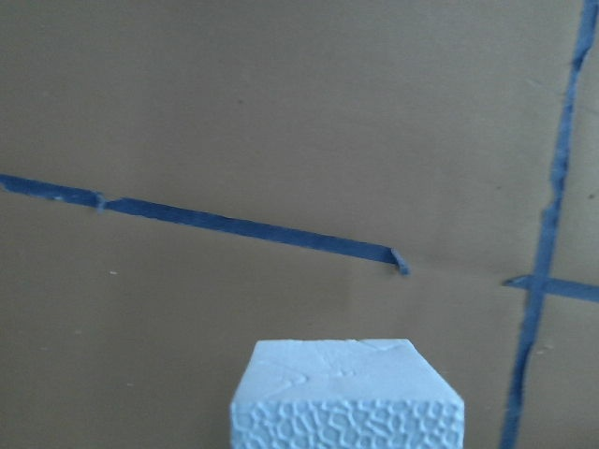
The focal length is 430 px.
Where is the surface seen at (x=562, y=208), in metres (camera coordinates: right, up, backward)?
(0.155, 0.009, -0.256)

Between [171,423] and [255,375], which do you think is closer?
[255,375]

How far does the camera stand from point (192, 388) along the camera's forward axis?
10.53 inches

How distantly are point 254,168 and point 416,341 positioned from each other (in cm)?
14.4

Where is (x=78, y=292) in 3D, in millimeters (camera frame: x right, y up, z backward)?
(-138, -43, -269)

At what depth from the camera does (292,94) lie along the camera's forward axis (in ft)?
0.853

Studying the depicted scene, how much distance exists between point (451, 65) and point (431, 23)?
0.089 feet

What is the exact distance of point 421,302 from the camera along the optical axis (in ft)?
0.855

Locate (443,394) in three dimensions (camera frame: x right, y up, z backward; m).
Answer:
(0.041, -0.049, -0.124)

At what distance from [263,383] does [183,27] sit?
220 millimetres

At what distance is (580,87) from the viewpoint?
0.254m

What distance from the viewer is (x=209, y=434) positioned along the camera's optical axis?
0.268 m

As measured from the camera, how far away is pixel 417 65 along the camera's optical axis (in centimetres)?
25.7

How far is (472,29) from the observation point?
255 mm

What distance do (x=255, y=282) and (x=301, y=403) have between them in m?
0.148

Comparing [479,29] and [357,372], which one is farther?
[479,29]

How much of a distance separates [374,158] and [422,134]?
0.104 feet

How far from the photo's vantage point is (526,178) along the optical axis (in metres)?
0.257

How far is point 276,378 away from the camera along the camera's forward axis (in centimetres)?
13.6

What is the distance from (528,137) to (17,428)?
0.363m
